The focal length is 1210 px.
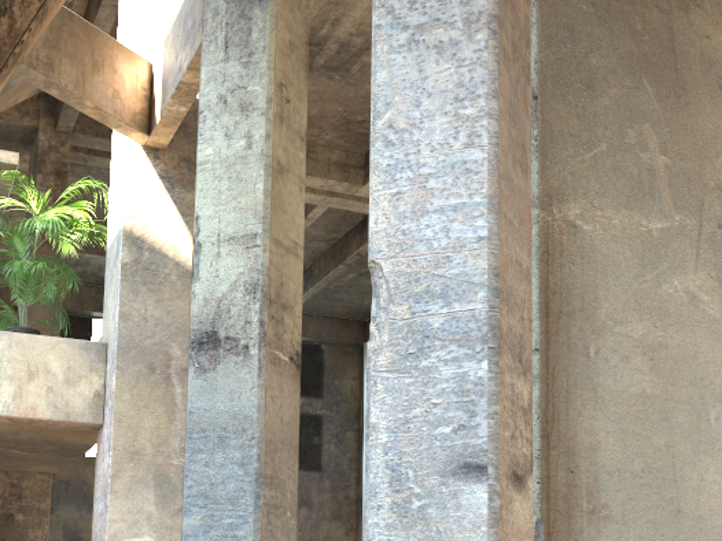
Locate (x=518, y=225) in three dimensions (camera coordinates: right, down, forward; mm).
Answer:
(386, -108, 2991)

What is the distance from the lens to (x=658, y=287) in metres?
3.90

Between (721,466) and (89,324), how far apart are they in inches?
967

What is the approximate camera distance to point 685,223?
158 inches

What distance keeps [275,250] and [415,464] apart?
207cm

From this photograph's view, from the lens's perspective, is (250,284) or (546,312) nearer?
(546,312)

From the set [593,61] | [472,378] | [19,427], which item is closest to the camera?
[472,378]

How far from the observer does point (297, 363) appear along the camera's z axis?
474 cm

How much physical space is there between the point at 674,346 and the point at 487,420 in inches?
54.9

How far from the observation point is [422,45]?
3.03m

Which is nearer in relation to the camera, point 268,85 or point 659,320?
point 659,320

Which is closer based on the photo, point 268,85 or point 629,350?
point 629,350

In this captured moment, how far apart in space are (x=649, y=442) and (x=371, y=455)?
4.30 ft

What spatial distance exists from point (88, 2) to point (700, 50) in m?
12.8

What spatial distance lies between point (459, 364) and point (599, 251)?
1.26 metres

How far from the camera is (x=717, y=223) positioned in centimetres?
407

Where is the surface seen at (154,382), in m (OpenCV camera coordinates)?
(-1.72, 0.94, 10.24)

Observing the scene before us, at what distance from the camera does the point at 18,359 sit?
10.3 meters

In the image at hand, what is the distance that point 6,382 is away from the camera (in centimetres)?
1019

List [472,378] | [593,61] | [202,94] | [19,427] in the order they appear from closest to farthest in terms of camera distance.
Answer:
1. [472,378]
2. [593,61]
3. [202,94]
4. [19,427]

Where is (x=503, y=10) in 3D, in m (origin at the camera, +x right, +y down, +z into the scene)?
(0.35, -0.62, 3.04)

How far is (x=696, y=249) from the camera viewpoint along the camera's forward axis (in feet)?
13.1

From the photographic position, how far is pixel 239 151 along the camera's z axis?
4790mm
